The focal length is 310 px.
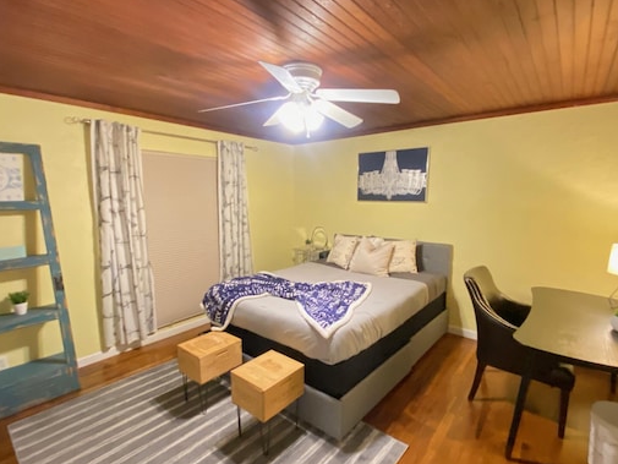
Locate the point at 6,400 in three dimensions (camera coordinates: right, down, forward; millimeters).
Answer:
(-2119, 1195, 2286)

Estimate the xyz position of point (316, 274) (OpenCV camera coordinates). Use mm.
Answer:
(92, 468, 3358)

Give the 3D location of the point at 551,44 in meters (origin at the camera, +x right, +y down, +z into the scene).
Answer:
(1.35, -1.03, 1.68)

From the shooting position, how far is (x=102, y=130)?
2920 millimetres

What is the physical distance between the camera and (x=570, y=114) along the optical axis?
2.63 meters

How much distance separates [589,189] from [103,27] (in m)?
3.64

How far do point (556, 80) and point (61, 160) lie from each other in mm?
3994

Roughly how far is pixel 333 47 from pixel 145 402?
109 inches

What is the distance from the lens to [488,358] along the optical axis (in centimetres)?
214

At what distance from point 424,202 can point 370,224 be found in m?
0.77

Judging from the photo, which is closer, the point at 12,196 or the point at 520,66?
the point at 520,66

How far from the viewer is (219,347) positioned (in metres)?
2.26

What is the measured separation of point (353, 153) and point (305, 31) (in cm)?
259

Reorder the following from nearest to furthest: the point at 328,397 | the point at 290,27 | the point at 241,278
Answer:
the point at 290,27, the point at 328,397, the point at 241,278

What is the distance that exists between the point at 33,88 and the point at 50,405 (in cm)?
243

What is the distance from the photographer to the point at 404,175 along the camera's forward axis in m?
3.67

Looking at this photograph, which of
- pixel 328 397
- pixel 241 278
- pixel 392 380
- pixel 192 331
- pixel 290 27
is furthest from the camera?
pixel 192 331

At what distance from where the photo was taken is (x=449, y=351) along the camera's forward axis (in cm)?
304

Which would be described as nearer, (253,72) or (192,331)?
(253,72)

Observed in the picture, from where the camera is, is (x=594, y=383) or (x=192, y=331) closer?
(x=594, y=383)

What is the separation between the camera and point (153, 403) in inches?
93.8

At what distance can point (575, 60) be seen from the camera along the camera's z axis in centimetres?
187

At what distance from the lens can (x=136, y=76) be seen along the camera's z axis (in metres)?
2.28
